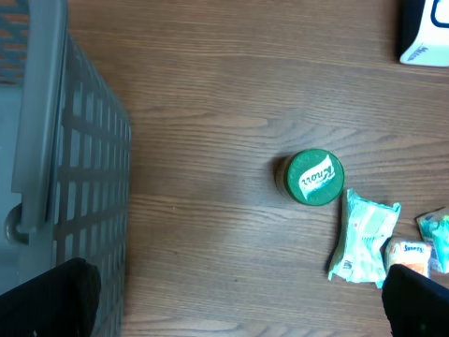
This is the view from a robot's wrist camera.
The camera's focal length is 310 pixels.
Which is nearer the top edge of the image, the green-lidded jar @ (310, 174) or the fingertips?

the green-lidded jar @ (310, 174)

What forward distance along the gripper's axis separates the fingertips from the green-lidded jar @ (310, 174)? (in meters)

roughly 0.229 meters

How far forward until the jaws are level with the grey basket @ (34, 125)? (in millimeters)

roughly 71 millimeters

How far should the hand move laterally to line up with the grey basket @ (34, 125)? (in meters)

left by 0.099 meters

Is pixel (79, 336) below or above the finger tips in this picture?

below

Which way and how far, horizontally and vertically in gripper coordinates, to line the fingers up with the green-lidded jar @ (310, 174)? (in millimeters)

right by 80 millimeters, down by 81 millimeters

